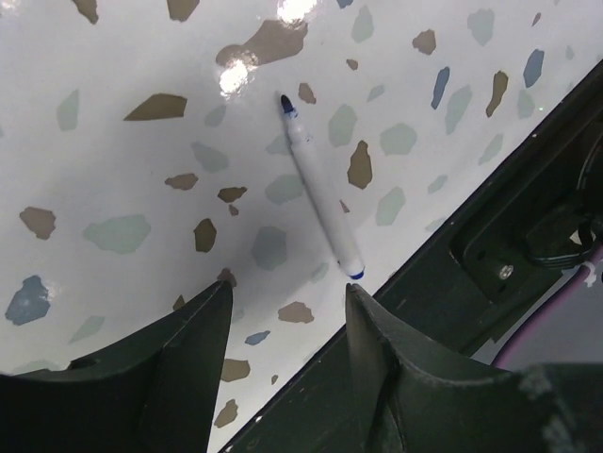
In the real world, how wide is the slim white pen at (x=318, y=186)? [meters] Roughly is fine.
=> Probably around 0.01 meters.
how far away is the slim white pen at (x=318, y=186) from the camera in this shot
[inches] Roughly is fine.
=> Somewhere near 6 inches.
